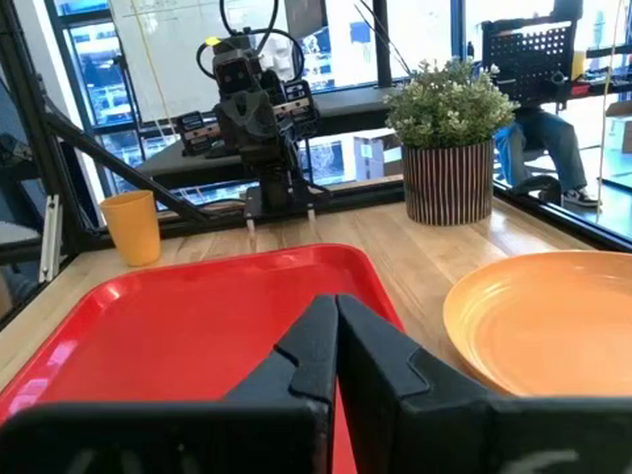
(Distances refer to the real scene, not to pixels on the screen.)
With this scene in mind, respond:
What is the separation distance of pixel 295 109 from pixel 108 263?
14.79 inches

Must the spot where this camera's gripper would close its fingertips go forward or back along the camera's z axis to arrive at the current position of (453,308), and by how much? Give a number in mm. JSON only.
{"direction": "forward", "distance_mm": 277}

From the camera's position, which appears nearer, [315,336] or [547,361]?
[315,336]

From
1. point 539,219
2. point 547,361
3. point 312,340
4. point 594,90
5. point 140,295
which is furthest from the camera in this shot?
point 594,90

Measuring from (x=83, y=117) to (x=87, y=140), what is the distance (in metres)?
2.803

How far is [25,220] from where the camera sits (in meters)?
2.588

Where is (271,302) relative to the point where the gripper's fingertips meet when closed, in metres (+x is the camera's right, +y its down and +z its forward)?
(-0.056, 0.055, 0.374)

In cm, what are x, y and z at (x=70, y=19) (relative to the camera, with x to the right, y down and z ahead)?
(-165.8, -147.1, 278.4)

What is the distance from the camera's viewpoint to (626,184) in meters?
3.136

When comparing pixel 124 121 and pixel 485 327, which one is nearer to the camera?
pixel 485 327

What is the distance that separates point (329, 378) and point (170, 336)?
0.416 metres

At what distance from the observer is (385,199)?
0.777 meters

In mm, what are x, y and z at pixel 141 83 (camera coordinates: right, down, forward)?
(-1260, -1107, 3017)

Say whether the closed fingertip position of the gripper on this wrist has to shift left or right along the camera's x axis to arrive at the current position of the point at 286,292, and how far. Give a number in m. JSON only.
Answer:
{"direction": "left", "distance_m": 0.040}

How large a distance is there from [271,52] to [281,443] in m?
0.733

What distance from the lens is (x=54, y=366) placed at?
0.403m

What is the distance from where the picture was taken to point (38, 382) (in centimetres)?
38.0

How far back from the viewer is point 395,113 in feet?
2.036

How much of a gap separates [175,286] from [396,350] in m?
0.519

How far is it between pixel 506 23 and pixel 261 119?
2311mm

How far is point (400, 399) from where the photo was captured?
0.059 meters

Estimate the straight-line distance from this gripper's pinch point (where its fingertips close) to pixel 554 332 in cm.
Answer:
34.5

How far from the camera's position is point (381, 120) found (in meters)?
1.060

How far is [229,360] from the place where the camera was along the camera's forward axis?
1.286 feet

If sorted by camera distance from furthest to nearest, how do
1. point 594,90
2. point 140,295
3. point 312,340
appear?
point 594,90 > point 140,295 > point 312,340

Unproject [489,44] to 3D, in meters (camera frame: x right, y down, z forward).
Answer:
(0.940, -1.051, 2.368)

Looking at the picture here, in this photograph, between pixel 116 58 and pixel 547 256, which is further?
pixel 116 58
